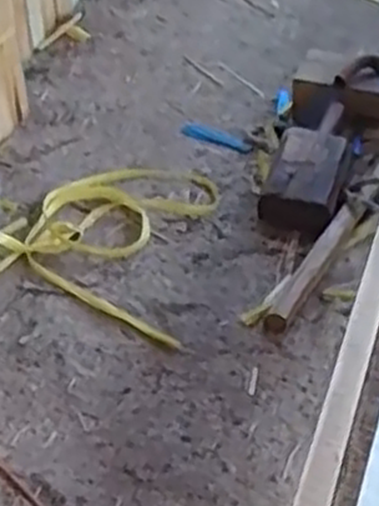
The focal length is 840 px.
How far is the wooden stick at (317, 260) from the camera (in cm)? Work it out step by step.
Edges: (353, 209), (267, 330)
True size ≈ 23.1 cm
Size in pixels = √((353 - 267)² + (330 - 209)²) = 148 px
Distance = focal length · true size / size in pixels = 840 · 23.1 / 148 = 131.1 cm
